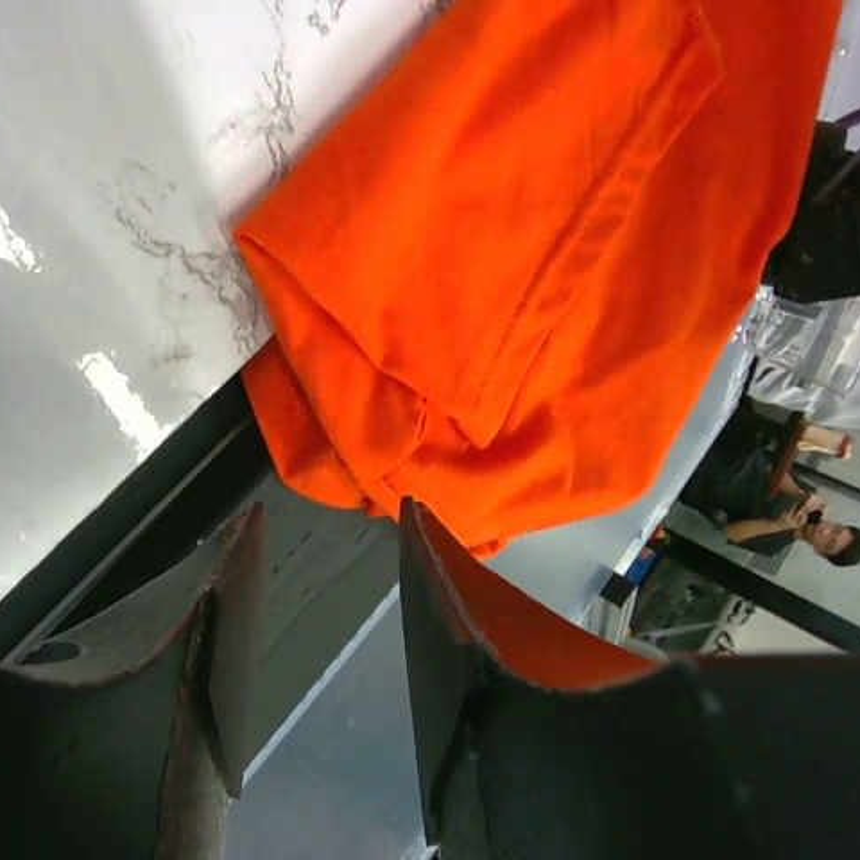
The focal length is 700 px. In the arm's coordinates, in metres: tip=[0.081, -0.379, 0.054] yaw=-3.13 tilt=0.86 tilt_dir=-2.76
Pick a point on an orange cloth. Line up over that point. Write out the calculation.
Orange cloth: at (507, 264)
Where the gripper would land: (188, 435)
Error right in the picture ≈ 0.100 m
Error up in the picture ≈ 0.023 m
Picture right, in the arm's axes = (cos(yaw), sin(yaw)) = (cos(-3.13), sin(-3.13)) = (-1.000, -0.012)
Picture up, in the arm's axes = (-sin(yaw), cos(yaw)) = (0.012, -1.000)
Move = error right × picture right + error up × picture up = 0.100 × (-1.000, -0.012) + 0.023 × (0.012, -1.000) = (-0.100, -0.024) m
Target = tip + move = (0.081, -0.379) + (-0.100, -0.024) = (-0.019, -0.403) m
Distance to move = √((-0.100)² + (-0.024)²) = 0.103 m
Lined up before moving (within 0.02 m)? 0.103 ≥ 0.02, so no
